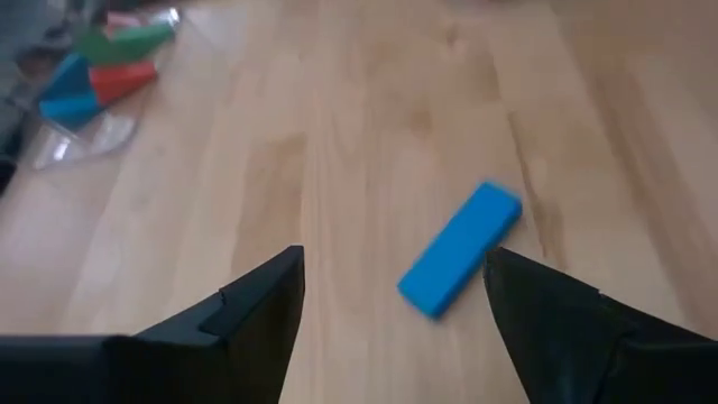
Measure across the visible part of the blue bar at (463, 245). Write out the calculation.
Real size ≈ 7.8 cm
Endpoints: (414, 305), (510, 191)
Size in pixels = √((510 − 414)² + (305 − 191)²) = 149 px
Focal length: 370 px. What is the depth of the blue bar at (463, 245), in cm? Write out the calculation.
Depth = focal length × real size ÷ size in pixels = 370 × 7.8 ÷ 149 = 19.4 cm
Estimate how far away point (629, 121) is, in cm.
20.5
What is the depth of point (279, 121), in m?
0.30
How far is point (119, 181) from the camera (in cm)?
32.7
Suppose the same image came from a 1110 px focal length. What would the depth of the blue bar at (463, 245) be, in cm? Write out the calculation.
Depth = focal length × real size ÷ size in pixels = 1110 × 7.8 ÷ 149 = 58.1 cm
